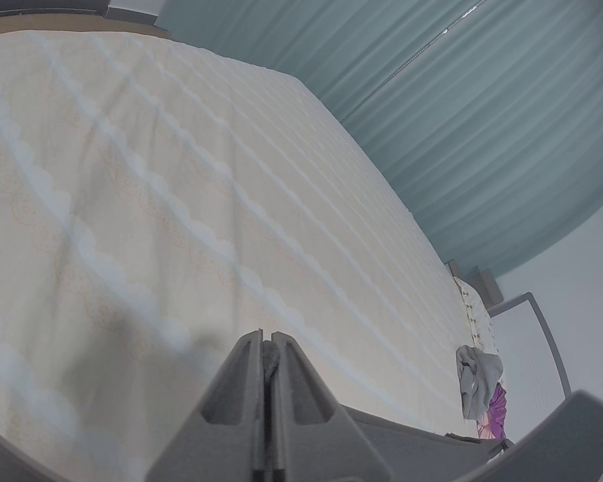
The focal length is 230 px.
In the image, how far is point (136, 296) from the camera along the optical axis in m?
0.113

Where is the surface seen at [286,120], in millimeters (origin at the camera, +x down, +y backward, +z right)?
(-275, -472, -28)

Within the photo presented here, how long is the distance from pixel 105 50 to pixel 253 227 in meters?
0.309

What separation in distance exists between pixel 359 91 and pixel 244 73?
0.963 metres

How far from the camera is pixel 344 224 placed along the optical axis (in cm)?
39.2

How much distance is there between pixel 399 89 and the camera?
1095mm

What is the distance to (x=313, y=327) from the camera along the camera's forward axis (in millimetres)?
219

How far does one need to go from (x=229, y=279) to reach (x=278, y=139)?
29.6cm

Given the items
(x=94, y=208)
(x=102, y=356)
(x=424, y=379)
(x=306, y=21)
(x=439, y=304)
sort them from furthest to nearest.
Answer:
(x=306, y=21)
(x=439, y=304)
(x=424, y=379)
(x=94, y=208)
(x=102, y=356)

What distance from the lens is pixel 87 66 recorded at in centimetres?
13.4

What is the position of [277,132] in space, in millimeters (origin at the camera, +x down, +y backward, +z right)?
(-205, -394, -42)

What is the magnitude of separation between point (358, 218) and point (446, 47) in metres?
1.308

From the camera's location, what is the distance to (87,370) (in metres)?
0.075

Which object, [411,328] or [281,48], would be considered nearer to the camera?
[411,328]

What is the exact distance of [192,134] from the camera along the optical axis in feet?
0.713

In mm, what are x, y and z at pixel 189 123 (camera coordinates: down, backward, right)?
(-139, -223, -129)

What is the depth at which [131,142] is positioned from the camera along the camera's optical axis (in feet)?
0.501

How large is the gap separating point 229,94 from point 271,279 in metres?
0.337

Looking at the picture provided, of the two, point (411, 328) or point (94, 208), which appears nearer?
point (94, 208)

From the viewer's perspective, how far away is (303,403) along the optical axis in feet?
0.189

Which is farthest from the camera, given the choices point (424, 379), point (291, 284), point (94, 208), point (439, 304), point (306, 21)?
point (306, 21)

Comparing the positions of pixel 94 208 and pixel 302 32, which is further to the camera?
pixel 302 32

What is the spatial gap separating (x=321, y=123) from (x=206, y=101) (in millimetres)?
521
